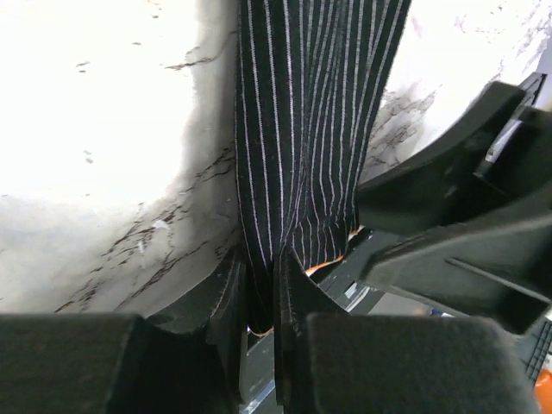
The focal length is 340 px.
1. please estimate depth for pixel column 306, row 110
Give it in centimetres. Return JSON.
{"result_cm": 13.2}
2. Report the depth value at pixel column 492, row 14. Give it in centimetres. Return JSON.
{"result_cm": 27.3}
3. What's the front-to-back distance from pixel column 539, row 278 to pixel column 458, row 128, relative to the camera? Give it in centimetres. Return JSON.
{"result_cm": 4.3}
